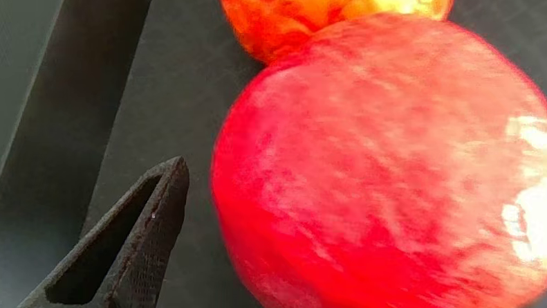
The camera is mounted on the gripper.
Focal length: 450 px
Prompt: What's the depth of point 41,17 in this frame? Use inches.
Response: The distance from the camera to point 41,17 is 6.6 inches.

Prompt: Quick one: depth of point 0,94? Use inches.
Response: Looking through the camera, point 0,94 is about 6.3 inches away.

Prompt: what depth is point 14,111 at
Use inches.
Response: The scene depth at point 14,111 is 6.2 inches.

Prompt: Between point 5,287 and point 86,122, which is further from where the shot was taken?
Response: Measured from the camera, the farther of point 86,122 and point 5,287 is point 86,122.

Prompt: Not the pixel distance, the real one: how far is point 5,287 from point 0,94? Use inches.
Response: The actual distance between point 5,287 and point 0,94 is close to 2.5 inches.

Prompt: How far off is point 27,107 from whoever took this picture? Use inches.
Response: Seen from the camera, point 27,107 lies at a depth of 6.3 inches.

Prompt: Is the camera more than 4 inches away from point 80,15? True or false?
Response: True

